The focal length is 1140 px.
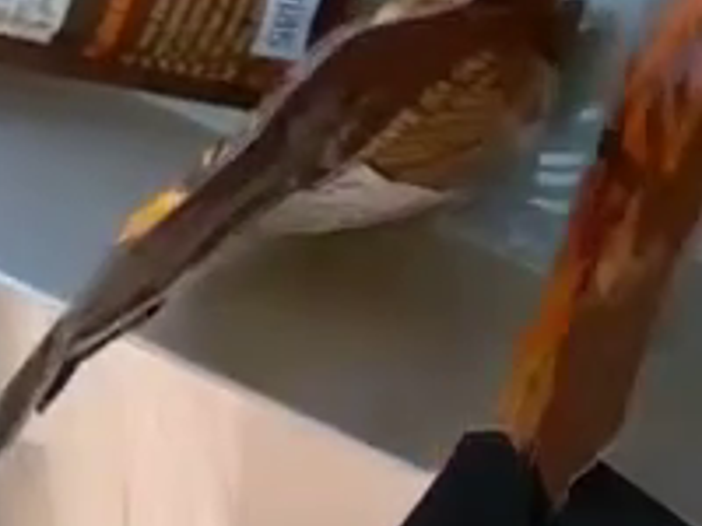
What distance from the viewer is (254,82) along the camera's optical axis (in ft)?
0.671

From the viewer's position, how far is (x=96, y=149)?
0.192m

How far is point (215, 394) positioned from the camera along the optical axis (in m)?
0.245

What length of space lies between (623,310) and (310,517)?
154 millimetres

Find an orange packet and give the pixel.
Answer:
[682, 152]

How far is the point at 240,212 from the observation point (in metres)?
0.137

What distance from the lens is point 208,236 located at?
13.5cm

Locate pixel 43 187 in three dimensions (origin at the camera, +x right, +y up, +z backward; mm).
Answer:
(-47, 11, -177)

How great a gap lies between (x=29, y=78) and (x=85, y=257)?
56 millimetres

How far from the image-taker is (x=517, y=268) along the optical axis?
0.206 metres

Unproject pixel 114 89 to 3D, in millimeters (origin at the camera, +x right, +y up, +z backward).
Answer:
(-42, 31, -208)

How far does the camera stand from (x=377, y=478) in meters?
0.237

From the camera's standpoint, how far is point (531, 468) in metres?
0.095
